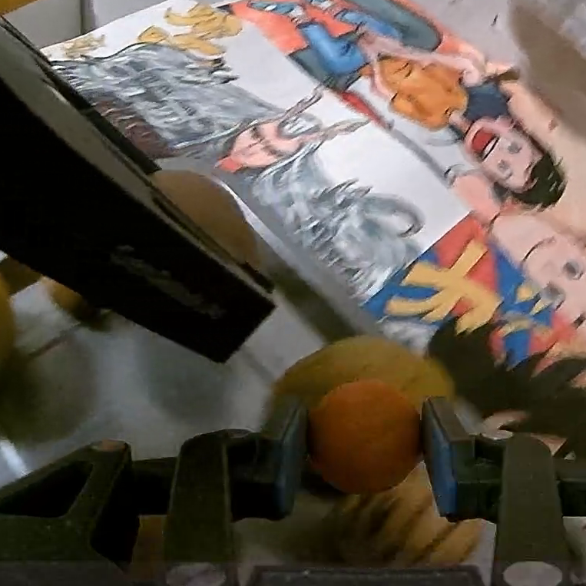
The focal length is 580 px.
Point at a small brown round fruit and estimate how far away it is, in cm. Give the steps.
Location: (365, 442)
Endpoints: (364, 380), (364, 493)
Size in pixels = 493 - 380 = 113 px
True size ≈ 2.9 cm
Depth = focal length · true size / size in pixels = 580 · 2.9 / 113 = 14.9 cm
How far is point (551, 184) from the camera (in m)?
0.376
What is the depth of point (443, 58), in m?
0.416
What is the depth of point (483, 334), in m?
0.287
